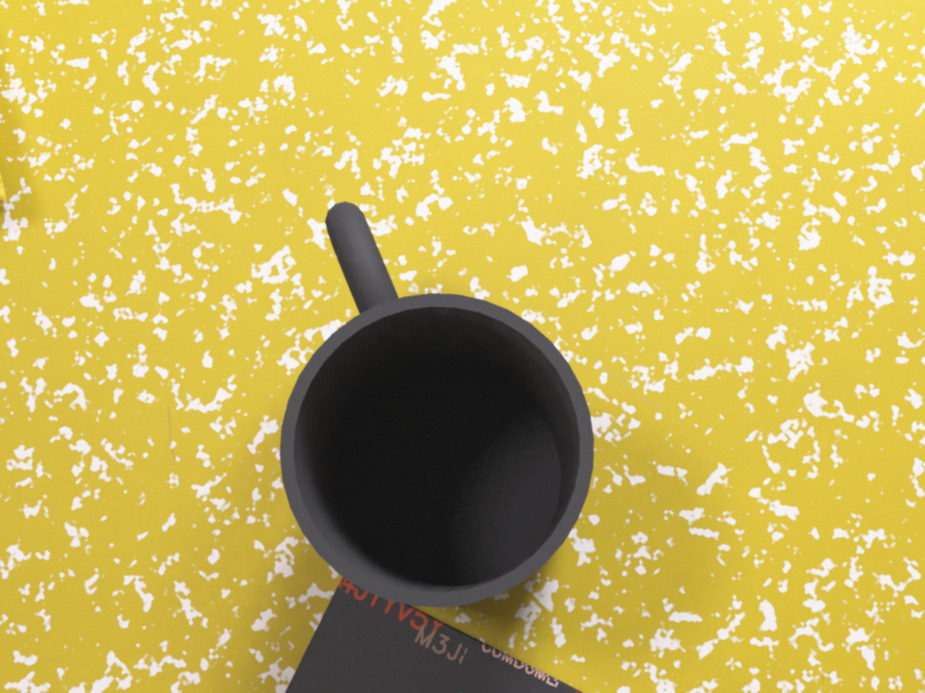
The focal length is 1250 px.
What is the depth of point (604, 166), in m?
0.374
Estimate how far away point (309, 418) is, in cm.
28.4
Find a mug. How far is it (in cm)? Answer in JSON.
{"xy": [433, 439], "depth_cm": 35.7}
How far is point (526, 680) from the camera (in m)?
0.338
